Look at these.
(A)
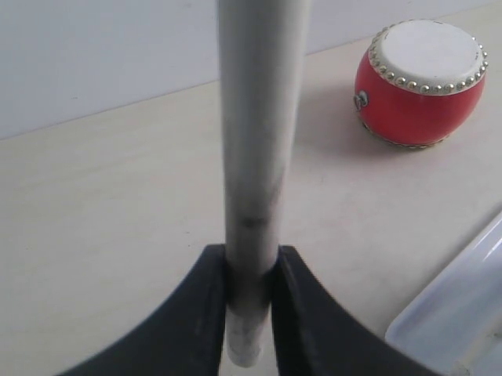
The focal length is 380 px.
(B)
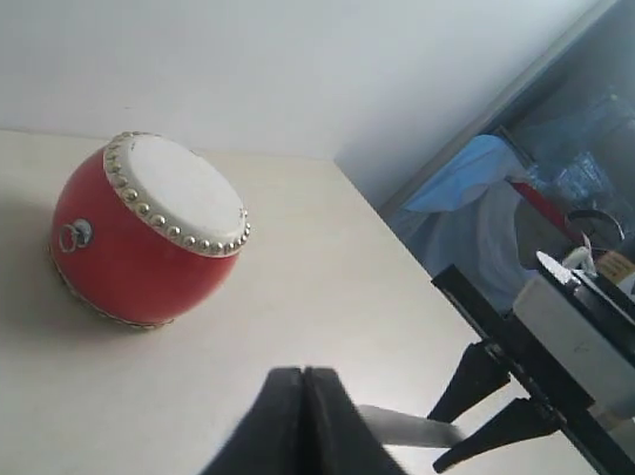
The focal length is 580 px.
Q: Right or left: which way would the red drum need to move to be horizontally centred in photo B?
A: Right
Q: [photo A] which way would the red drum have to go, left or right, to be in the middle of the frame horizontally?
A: Left
